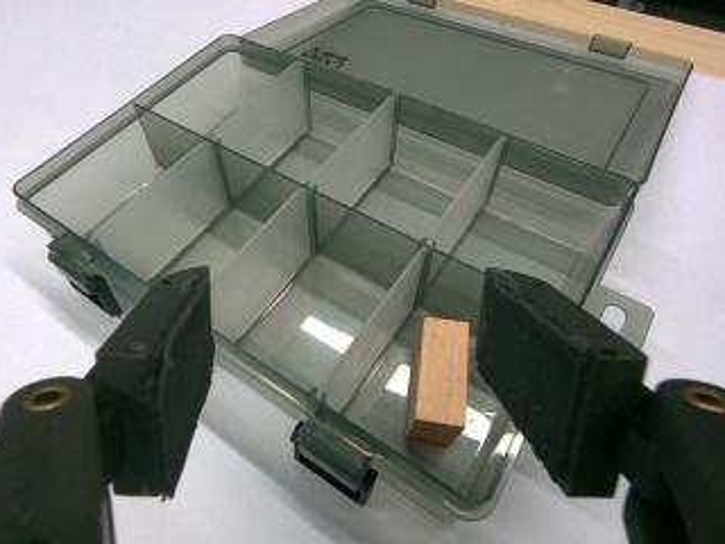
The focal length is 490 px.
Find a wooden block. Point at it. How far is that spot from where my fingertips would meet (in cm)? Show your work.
Where the fingertips would meet: at (343, 300), depth ~ 11.2 cm
Wooden block: at (440, 377), depth ~ 15.2 cm
Ahead = object depth - fingertip depth = 15.2 - 11.2 = 4.0 cm
Right of the fingertips ~ 3.3 cm
Down from the fingertips ~ 2.6 cm
Distance = sqrt(ahead**2 + right**2 + down**2) = sqrt(4.0**2 + 3.3**2 + 2.6**2) = 5.8 cm
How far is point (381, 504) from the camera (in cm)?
15.5
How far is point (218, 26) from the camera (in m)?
0.329
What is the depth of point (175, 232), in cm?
20.7
